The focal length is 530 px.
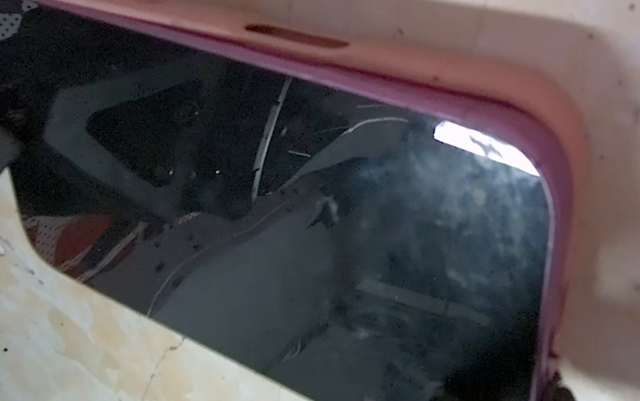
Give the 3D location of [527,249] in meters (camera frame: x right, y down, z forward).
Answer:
(0.031, 0.007, 0.076)

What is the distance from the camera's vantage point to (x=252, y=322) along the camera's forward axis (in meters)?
0.13

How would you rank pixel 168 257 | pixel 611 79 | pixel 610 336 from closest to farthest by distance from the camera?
pixel 611 79, pixel 610 336, pixel 168 257

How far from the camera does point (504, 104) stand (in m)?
0.07

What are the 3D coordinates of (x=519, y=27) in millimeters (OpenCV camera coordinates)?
(30, -25, 75)

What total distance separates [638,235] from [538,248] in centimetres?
1.9

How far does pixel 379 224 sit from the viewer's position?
0.09 metres

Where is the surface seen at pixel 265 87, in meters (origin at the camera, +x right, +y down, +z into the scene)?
(-0.008, -0.018, 0.097)

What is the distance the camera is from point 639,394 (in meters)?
0.09

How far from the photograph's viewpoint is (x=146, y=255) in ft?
0.48

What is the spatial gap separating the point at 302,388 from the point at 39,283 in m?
0.15

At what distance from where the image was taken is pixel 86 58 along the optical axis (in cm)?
12.7

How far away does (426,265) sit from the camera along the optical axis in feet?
0.29

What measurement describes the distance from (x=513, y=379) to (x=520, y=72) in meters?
0.05

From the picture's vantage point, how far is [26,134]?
0.15 meters

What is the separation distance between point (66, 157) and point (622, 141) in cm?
12.6

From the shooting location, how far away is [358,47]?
92 millimetres

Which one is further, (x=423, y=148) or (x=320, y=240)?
(x=320, y=240)

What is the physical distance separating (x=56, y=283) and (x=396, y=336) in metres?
0.17

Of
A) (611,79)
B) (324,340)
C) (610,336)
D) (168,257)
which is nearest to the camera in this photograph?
(611,79)

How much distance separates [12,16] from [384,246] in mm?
96

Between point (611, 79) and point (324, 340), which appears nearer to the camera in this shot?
point (611, 79)
